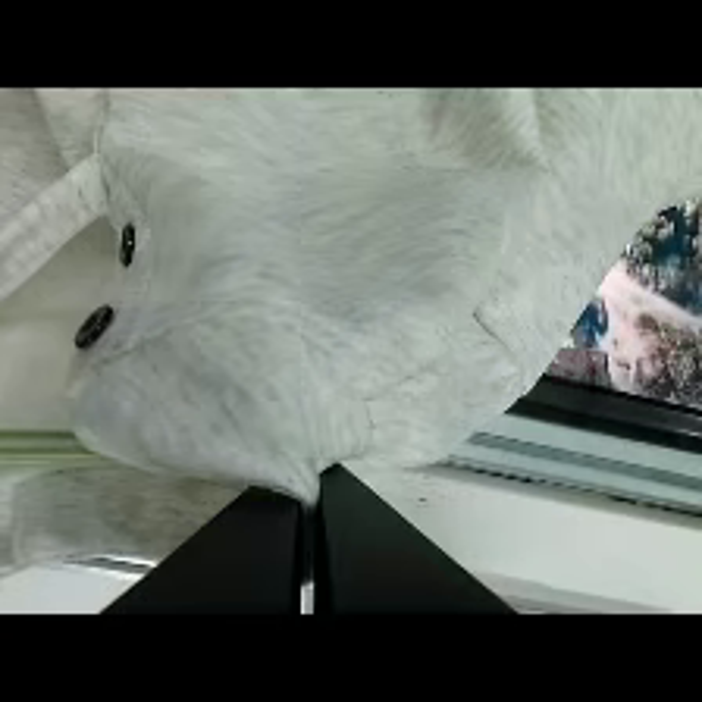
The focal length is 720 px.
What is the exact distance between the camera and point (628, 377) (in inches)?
15.69

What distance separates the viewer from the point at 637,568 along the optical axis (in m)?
0.45

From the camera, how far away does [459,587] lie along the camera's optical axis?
0.502 feet

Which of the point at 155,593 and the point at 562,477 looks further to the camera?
the point at 562,477

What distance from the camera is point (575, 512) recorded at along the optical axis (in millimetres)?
430

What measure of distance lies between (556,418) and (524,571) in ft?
0.34

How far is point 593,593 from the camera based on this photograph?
0.45m

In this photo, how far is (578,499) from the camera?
16.80 inches

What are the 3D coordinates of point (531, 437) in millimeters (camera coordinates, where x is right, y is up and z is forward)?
(129, -28, 409)

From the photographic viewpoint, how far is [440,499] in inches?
16.58

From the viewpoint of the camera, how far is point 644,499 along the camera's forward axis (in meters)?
0.43

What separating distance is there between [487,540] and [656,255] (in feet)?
0.61

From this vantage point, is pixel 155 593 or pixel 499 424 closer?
pixel 155 593

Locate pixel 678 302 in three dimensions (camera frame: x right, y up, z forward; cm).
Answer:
(19.8, 4.6, 38.3)

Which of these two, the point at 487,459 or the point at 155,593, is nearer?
the point at 155,593

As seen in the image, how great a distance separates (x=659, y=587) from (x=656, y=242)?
222mm

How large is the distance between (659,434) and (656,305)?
7.8 cm

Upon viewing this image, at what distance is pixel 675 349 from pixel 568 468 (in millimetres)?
87

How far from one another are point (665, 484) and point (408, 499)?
6.01 inches

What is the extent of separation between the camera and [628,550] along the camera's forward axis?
44.2 centimetres

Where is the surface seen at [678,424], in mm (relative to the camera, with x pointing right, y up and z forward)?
(212, -21, 410)
